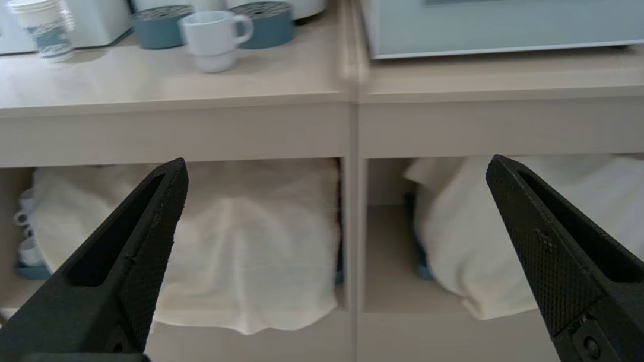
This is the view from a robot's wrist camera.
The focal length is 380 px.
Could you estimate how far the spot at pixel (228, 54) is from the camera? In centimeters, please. Looks like 57.8 centimeters.
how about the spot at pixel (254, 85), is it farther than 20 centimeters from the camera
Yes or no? yes
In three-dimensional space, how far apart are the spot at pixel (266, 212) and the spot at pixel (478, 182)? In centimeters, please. I get 40.8 centimeters.
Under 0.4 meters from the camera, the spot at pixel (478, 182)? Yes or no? no
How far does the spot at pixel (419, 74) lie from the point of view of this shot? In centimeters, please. The spot at pixel (419, 74) sits about 53.9 centimeters away.
